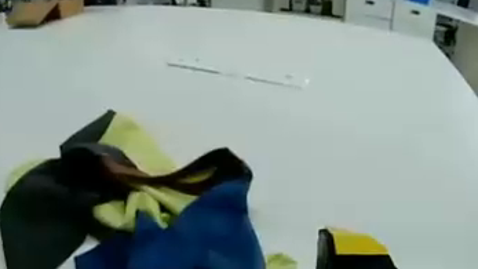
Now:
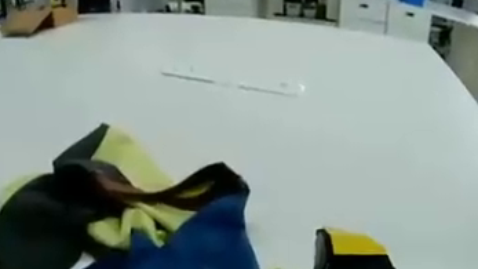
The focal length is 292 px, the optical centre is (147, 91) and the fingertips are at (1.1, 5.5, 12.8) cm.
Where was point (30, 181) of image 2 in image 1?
[37, 165]
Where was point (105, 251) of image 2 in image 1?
[110, 233]
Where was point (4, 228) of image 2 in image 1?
[10, 212]
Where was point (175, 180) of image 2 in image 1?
[180, 164]
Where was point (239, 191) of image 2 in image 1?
[242, 176]
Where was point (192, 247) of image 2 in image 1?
[195, 230]
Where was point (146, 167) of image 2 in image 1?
[152, 152]
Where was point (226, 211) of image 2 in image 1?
[229, 196]
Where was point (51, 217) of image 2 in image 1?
[57, 200]
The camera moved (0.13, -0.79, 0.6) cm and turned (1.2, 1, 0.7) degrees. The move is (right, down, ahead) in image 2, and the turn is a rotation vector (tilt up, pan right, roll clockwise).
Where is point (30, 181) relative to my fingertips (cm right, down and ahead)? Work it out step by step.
In image 1: (37, 165)
Lens distortion: too large to triangulate
Depth by eye: about 30.9 cm
Right of the camera: about -13.5 cm
Down from the camera: about 10.4 cm
Offset = (right, down, depth) - fingertips = (-13.5, 10.4, 30.9) - (1.1, 5.5, 12.8) = (-14.6, 4.9, 18.1) cm
Between the fingers? no
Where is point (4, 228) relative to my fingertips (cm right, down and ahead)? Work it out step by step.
In image 1: (10, 212)
Lens distortion: too large to triangulate
Depth by eye: about 24.7 cm
Right of the camera: about -14.4 cm
Down from the camera: about 13.8 cm
Offset = (right, down, depth) - fingertips = (-14.4, 13.8, 24.7) - (1.1, 5.5, 12.8) = (-15.5, 8.3, 11.9) cm
Between the fingers? no
